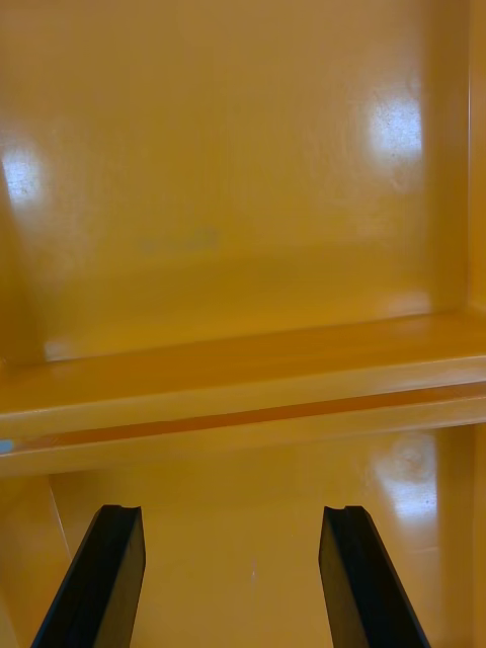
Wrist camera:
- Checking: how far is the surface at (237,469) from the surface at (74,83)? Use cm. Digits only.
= 26.1
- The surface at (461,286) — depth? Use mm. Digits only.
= 249
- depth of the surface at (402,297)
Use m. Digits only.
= 0.250
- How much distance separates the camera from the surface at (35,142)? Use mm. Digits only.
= 227
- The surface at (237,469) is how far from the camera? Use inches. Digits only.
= 11.1
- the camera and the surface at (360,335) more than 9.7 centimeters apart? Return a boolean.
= True
